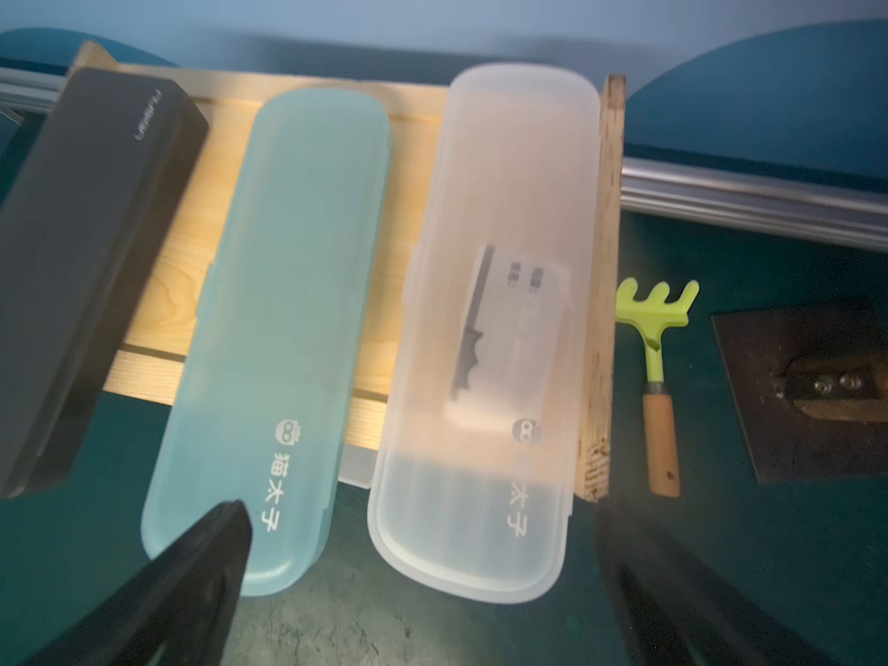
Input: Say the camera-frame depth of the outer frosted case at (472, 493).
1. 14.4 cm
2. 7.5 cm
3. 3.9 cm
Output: 1
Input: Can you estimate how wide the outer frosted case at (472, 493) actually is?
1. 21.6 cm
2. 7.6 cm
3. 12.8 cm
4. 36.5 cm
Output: 2
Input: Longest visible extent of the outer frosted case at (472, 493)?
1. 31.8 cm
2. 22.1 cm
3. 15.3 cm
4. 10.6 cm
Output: 2
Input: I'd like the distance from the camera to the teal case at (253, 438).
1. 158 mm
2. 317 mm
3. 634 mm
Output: 1
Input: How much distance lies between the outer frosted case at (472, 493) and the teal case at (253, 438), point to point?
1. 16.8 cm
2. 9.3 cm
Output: 2
